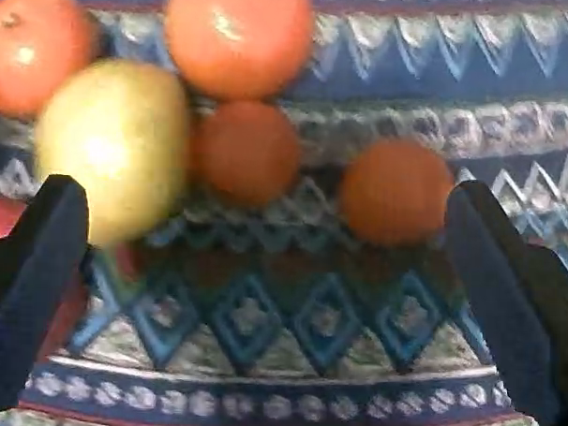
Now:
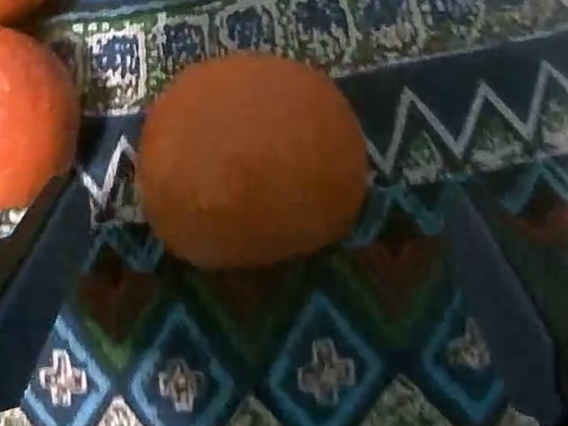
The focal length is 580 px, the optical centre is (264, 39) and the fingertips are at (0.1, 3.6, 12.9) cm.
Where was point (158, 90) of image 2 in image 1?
[330, 153]
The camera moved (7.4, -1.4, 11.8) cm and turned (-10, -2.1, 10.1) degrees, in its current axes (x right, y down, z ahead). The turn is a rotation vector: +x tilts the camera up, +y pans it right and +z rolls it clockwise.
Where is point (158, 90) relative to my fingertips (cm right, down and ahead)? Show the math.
Match in image 1: (330, 153)
Lens distortion: small
Without the rotation = (330, 153) rotated by (10, 2.1, -10.1) degrees = (360, 36)
Parallax in x = 360 - 158 = 202 px
Pixels from centre = 360 - 264 = 96 px
Depth = (focal length * move right - pixels from centre * move ahead) / parallax = (580 * 7.4 - 96 * 11.8) / 202 = (4292 - 1132.8) / 202 = 3159.2 / 202 = 15.6 cm
Right of the camera = (x - centre x) * depth / focal length = (158 - 264) * 15.6 / 580 = -2.9 cm
Down from the camera = (y - centre y) * depth / focal length = (90 - 39) * 15.6 / 580 = 1.4 cm
From the fingertips = (right, down, depth) - fingertips = (-2.9, 1.4, 15.6) - (0.1, 3.6, 12.9) = (-3.0, -2.2, 2.7) cm
Would closing now pinch that exact spot? no
